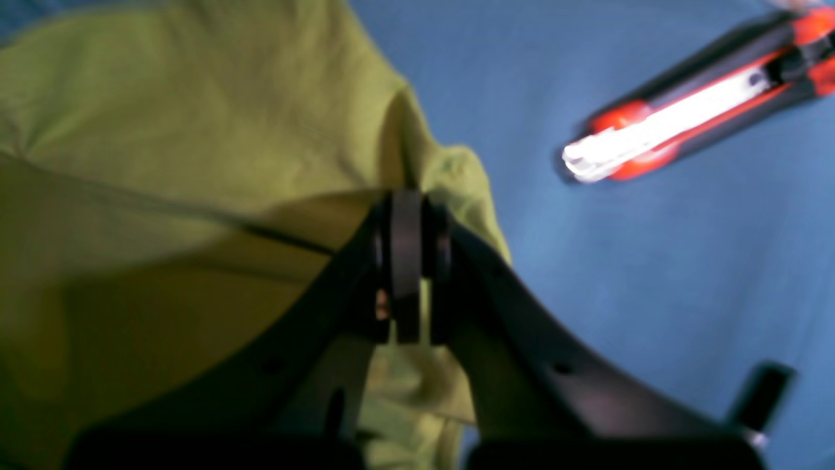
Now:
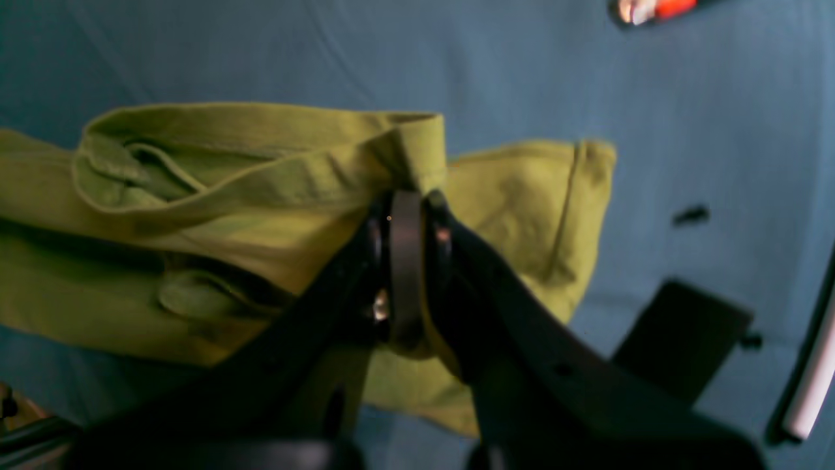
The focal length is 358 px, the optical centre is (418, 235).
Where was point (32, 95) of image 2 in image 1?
out of view
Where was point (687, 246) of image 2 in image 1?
hidden
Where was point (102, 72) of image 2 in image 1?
out of view
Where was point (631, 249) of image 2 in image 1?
hidden
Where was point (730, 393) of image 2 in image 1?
out of view
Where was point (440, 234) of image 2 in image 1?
on the gripper
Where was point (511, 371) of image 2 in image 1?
on the gripper
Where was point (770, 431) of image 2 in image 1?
out of view
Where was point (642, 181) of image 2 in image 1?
hidden
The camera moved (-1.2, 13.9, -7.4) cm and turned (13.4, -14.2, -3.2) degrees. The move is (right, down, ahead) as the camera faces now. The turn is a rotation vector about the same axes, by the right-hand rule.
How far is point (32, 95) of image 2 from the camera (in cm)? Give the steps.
In image 1: out of view, so can't triangulate
Depth ≈ 26.7 cm
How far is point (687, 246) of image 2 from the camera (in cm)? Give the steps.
In image 1: hidden, so can't triangulate
Depth ≈ 20.6 cm
